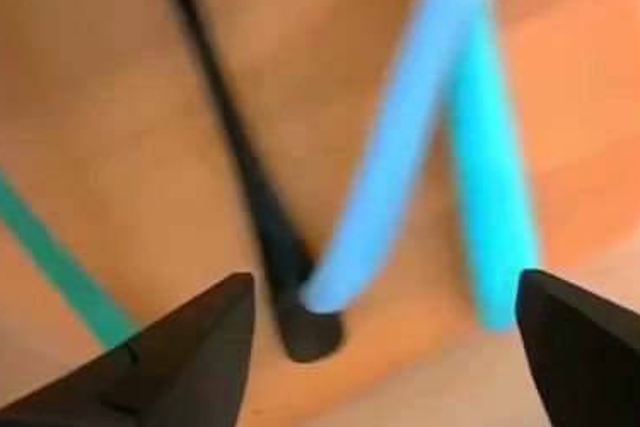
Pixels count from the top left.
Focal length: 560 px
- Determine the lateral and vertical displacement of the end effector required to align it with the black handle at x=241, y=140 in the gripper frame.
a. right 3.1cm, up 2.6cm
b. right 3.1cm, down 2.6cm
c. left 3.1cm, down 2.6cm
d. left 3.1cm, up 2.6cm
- d.
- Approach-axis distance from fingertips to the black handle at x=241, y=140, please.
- 1.7cm
